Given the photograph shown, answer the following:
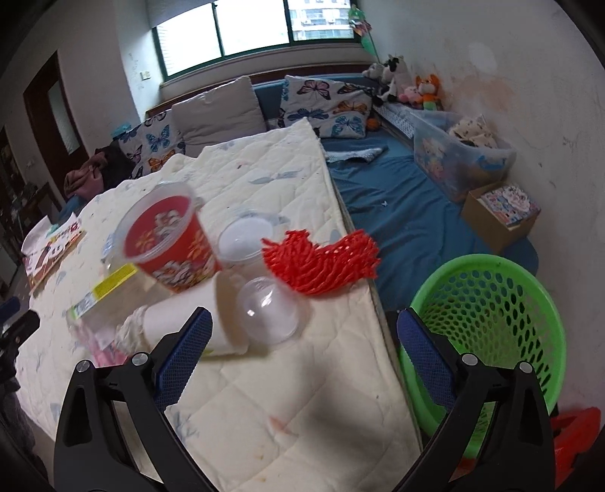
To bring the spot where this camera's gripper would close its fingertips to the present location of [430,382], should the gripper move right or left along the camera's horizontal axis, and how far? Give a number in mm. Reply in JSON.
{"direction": "right", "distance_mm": 48}

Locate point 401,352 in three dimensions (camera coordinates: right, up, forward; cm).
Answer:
(9.7, -10.9, 20.2)

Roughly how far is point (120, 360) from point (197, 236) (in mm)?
169

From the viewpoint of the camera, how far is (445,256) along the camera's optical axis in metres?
0.589

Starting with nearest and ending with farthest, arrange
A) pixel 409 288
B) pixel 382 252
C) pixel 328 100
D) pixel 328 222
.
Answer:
pixel 328 222 → pixel 409 288 → pixel 382 252 → pixel 328 100

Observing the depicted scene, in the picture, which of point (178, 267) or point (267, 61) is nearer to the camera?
point (178, 267)

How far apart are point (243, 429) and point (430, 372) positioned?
0.156 m

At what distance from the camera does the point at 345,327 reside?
0.197 metres

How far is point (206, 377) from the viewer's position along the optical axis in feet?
0.568

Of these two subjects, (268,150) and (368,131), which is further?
(368,131)

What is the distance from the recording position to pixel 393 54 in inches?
44.85

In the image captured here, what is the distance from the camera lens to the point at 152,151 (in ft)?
4.300

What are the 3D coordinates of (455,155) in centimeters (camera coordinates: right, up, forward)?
(52.8, 30.9, 64.7)

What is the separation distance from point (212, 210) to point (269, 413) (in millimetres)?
298

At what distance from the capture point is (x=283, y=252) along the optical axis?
20.4cm

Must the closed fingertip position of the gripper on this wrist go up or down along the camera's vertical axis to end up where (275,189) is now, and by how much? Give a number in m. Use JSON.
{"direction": "up", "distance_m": 0.123}

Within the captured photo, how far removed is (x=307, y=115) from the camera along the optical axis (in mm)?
1290

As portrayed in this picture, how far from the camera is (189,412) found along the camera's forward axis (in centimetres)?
14.8

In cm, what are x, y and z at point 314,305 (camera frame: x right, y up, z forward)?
(1.0, -5.8, 21.6)

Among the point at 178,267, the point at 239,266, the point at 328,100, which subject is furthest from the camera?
the point at 328,100

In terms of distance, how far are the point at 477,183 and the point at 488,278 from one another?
0.580 meters

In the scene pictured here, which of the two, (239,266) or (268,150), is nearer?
(239,266)

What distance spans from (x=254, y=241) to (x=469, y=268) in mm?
294

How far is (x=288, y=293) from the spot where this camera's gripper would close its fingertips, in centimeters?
8.9

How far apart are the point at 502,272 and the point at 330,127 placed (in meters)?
1.250

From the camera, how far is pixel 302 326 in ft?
0.666

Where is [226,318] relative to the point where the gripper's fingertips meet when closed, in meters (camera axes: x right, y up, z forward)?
(-0.060, -0.020, 0.035)
